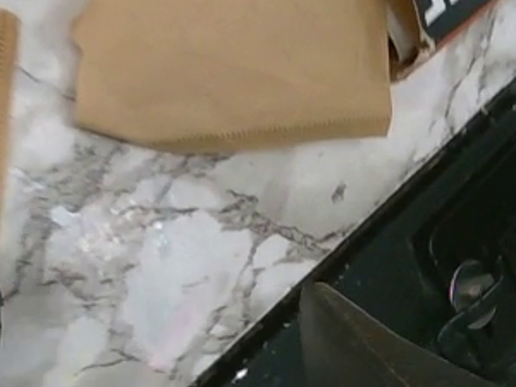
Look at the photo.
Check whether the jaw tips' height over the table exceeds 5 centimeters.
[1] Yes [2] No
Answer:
[1]
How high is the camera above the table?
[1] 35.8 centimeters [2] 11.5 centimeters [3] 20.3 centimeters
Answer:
[3]
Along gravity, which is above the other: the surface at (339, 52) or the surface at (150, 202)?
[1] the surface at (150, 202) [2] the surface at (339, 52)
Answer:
[2]
